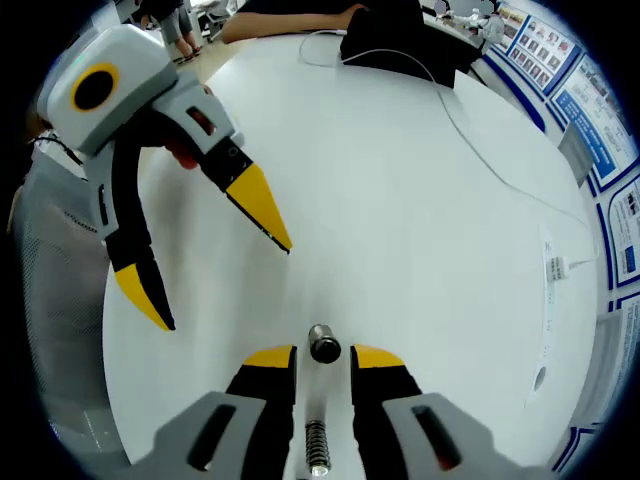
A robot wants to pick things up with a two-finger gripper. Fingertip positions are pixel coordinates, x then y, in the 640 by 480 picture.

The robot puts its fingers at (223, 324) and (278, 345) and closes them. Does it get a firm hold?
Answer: No

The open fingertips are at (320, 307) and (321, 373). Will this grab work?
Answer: Yes

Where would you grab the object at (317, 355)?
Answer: [[294, 349], [349, 333]]

